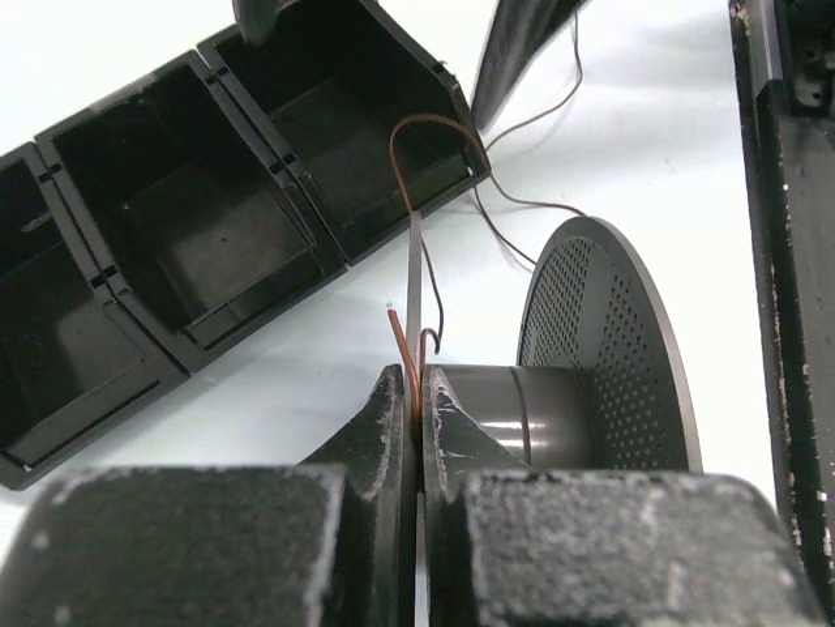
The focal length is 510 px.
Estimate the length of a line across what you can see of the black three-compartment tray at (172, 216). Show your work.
Physical size: about 18.4 cm
Opposite edges: (105, 99), (258, 326)
Size in the image = sqrt((258 - 105)^2 + (326 - 99)^2) = 274 px
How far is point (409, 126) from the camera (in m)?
0.40
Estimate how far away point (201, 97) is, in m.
0.36
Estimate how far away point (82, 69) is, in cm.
45.5
